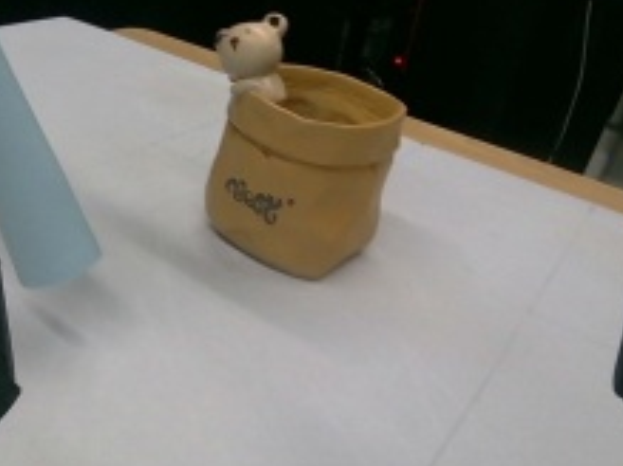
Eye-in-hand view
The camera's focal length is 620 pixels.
depth check: the spot at pixel <536, 305> vs the spot at pixel <314, 430>, which is farther
Answer:
The spot at pixel <536, 305>.
Tell which is farther away: the spot at pixel <342, 342> or the spot at pixel <328, 109>.
Answer:
The spot at pixel <328, 109>.
Identify whichever of the spot at pixel <550, 26> and the spot at pixel <115, 396> lies farther from the camera.
Answer:
The spot at pixel <550, 26>.
How far away does the spot at pixel <146, 413> sit from the point where this was shot? Give it in cm.
Answer:
Around 20.3cm.
